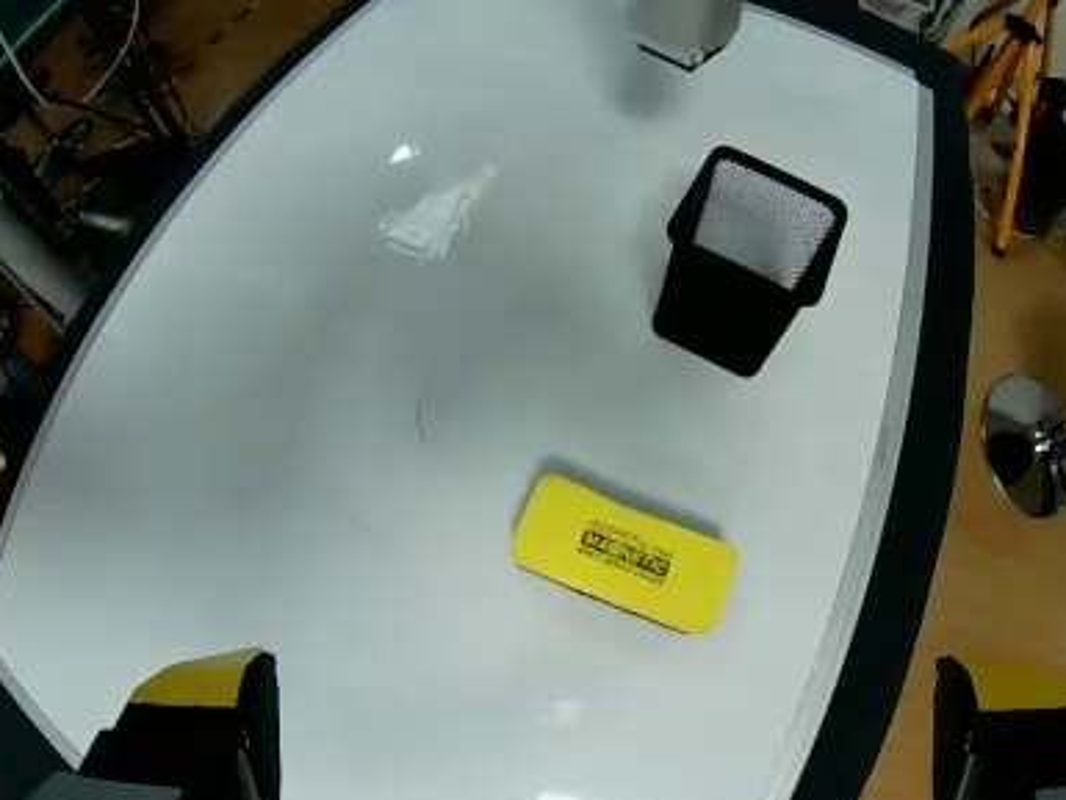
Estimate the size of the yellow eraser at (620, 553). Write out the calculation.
Physical size ≈ 10.7 cm
Endpoints: (525, 515), (725, 597)
Size in the image = √((725 - 525)² + (597 - 515)²) = 216 px
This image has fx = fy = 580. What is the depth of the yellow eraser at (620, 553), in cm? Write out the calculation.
Depth = focal length × physical size / size in the image = 580 × 10.7 / 216 = 28.7 cm
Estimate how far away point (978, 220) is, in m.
1.45
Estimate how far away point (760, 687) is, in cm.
28.5
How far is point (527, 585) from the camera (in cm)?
29.9
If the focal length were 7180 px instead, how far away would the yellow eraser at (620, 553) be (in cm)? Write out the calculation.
Depth = focal length × physical size / size in the image = 7180 × 10.7 / 216 = 355.7 cm
